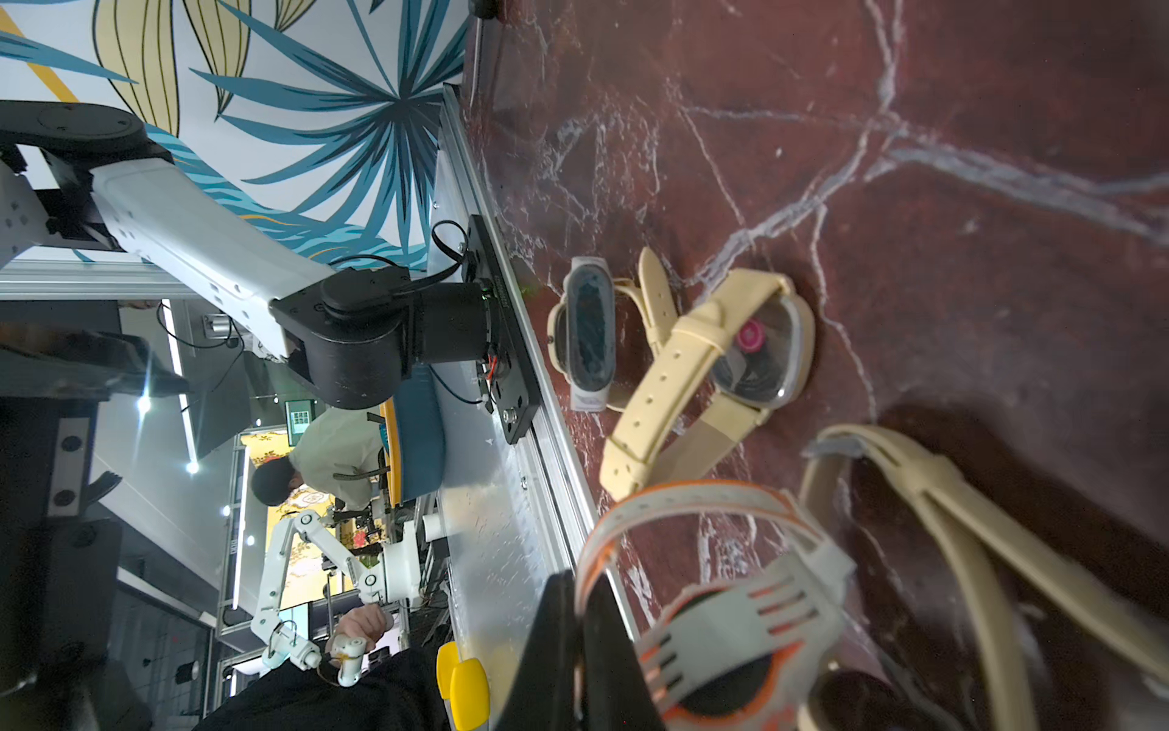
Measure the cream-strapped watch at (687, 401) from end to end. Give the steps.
Real size ~ 7.4 cm
Edges: (600, 480), (802, 299)
Apparent size = sqrt((802 - 600)**2 + (480 - 299)**2) = 271 px
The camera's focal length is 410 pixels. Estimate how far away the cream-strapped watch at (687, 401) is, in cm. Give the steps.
Depth = focal length * real size / apparent size = 410 * 7.4 / 271 = 11.2 cm
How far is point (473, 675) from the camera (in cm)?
48.2
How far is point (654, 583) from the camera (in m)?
0.191
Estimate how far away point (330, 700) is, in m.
0.797
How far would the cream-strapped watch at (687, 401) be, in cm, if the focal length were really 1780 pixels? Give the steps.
Depth = focal length * real size / apparent size = 1780 * 7.4 / 271 = 48.6 cm
